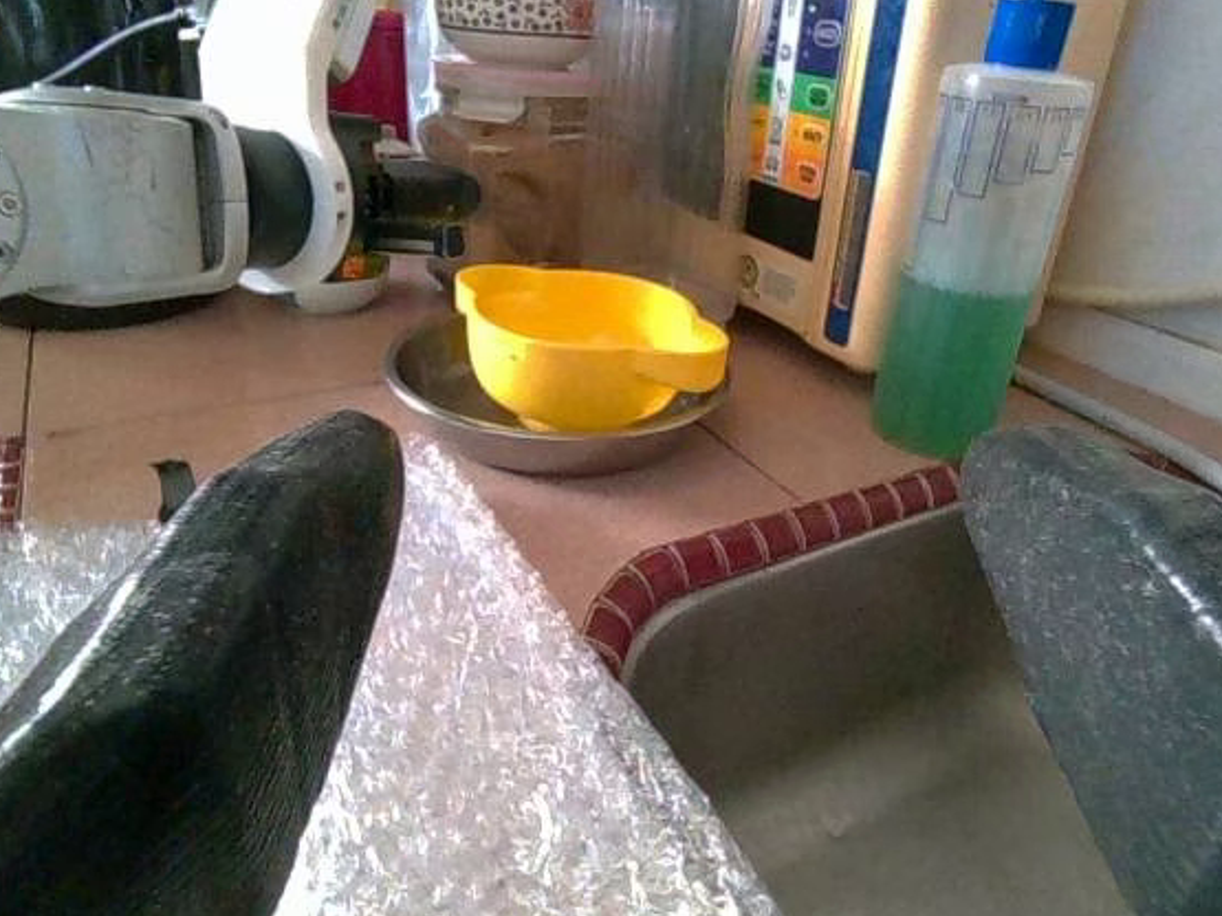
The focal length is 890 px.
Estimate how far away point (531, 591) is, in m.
0.28
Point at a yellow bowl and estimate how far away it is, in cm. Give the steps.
Position in the image: (577, 349)
Endpoints: (469, 343), (724, 361)
Size in pixels = √((724 - 469)² + (361 - 343)²) = 256 px
True size ≈ 11.0 cm
Depth = focal length × true size / size in pixels = 890 × 11.0 / 256 = 38.2 cm
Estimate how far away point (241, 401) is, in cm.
43.4
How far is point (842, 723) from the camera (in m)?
0.42
